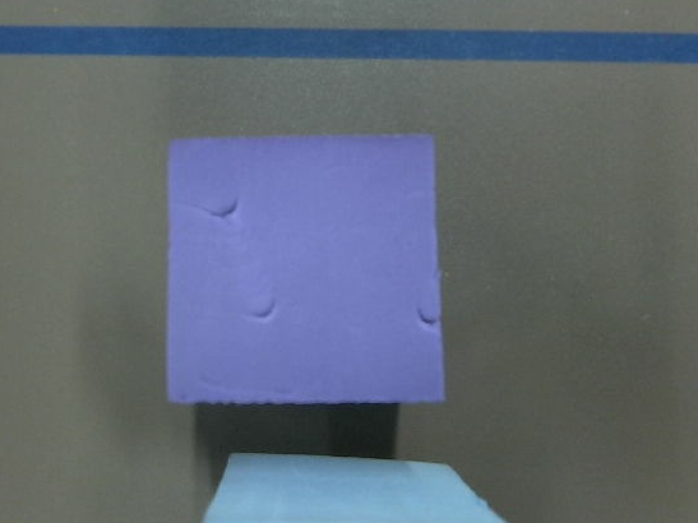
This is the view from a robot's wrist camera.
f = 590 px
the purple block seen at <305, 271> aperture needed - 6.0 cm
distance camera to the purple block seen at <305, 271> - 13.1 cm
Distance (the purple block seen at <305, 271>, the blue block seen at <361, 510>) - 5.3 cm
